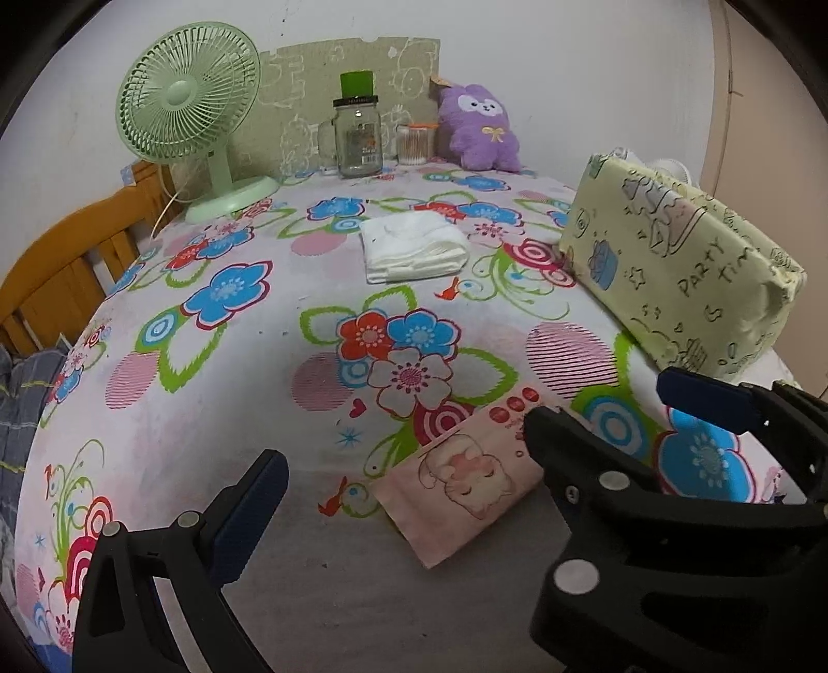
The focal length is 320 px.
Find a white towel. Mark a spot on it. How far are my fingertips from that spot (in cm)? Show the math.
Where the fingertips would meet: pixel (416, 444), depth ~ 13.1 cm
White towel: pixel (418, 244), depth ~ 20.6 cm
Ahead = object depth - fingertip depth = 20.6 - 13.1 = 7.5 cm
Right of the fingertips ~ 0.1 cm
Down from the fingertips ~ -11.4 cm
Distance = sqrt(ahead**2 + right**2 + down**2) = sqrt(7.5**2 + 0.1**2 + (-11.4)**2) = 13.6 cm
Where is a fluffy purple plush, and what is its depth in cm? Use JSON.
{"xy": [475, 120], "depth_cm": 43.6}
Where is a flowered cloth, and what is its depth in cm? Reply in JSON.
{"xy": [246, 335], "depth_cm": 18.1}
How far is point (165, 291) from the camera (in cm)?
23.2
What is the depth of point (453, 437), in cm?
12.2
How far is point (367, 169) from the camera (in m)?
0.434
